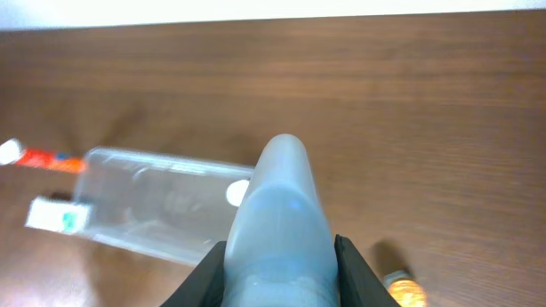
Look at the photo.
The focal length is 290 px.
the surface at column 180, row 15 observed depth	572mm
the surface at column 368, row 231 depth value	411mm
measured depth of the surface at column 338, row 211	427mm
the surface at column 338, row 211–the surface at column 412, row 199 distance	102mm
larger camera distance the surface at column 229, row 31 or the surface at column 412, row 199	the surface at column 229, row 31
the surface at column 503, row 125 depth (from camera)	392mm
